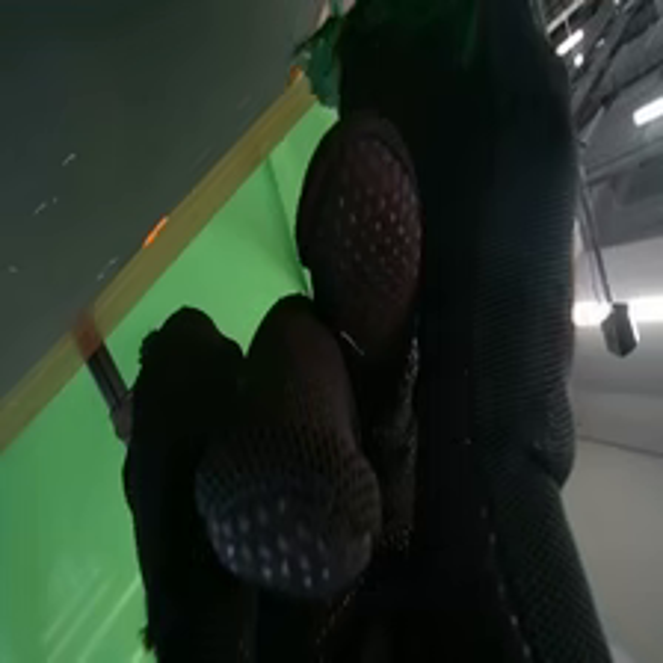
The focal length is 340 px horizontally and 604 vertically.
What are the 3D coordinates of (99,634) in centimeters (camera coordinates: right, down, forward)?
(-76.3, 55.8, 107.4)

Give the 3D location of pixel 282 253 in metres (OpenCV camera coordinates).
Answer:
(-0.204, -0.168, 1.317)

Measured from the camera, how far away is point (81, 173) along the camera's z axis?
14.5 cm

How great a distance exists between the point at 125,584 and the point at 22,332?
3.778 feet

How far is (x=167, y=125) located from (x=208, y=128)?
4.9 centimetres

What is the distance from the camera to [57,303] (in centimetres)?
20.4

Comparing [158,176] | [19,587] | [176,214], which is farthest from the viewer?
[19,587]

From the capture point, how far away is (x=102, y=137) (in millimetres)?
142

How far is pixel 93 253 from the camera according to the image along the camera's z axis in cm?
20.2

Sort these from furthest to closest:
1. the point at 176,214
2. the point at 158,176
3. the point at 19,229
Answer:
the point at 176,214
the point at 158,176
the point at 19,229

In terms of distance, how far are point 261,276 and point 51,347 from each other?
1042mm

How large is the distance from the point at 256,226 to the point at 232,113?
1065 mm

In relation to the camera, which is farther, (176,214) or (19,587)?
(19,587)

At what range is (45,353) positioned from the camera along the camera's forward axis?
24.0 centimetres

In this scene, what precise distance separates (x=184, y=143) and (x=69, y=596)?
4.071ft

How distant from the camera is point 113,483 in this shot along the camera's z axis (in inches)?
42.89

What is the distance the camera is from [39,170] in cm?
12.4

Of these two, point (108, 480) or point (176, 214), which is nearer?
point (176, 214)

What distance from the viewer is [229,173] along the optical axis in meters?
0.332

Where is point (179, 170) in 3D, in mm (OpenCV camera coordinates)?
(-107, -62, 230)

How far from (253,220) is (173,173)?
107.8 cm

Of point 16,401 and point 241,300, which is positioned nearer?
point 16,401

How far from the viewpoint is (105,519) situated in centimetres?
108.0
